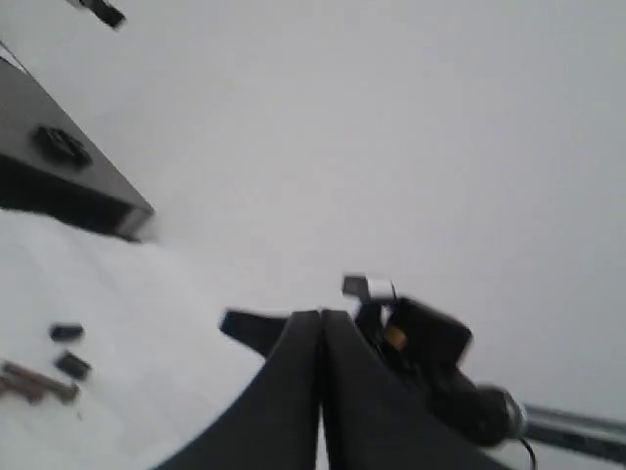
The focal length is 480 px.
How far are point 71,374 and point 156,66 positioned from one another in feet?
2.750

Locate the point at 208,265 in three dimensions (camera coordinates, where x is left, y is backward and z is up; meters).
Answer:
(0.213, -0.982, -0.105)

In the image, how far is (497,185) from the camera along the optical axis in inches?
33.52

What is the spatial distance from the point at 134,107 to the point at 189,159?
21.1cm

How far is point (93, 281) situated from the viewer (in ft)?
2.270

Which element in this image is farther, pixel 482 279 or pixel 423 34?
pixel 423 34

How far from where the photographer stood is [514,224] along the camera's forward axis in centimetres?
83.0

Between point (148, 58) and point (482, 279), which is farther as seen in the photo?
point (148, 58)

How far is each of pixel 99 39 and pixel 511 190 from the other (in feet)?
3.385

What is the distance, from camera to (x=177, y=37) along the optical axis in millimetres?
1140

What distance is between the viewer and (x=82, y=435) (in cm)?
42.9

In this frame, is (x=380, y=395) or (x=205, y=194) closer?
(x=380, y=395)

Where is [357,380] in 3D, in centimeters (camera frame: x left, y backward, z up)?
(-0.8, -8.3, -2.8)

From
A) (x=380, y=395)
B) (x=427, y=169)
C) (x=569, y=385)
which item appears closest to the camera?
(x=380, y=395)

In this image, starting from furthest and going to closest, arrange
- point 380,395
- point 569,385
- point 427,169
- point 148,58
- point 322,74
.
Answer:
point 148,58 → point 322,74 → point 427,169 → point 569,385 → point 380,395

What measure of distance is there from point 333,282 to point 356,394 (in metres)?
0.823

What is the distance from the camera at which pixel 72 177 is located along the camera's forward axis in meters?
0.836

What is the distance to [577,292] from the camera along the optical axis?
0.782 m

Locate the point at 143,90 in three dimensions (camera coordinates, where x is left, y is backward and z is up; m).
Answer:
(0.399, -1.138, 0.290)

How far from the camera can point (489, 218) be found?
2.769ft

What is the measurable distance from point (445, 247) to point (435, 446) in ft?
2.690

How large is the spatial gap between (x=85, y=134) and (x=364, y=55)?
2.242 feet

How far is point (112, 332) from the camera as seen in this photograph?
616 millimetres
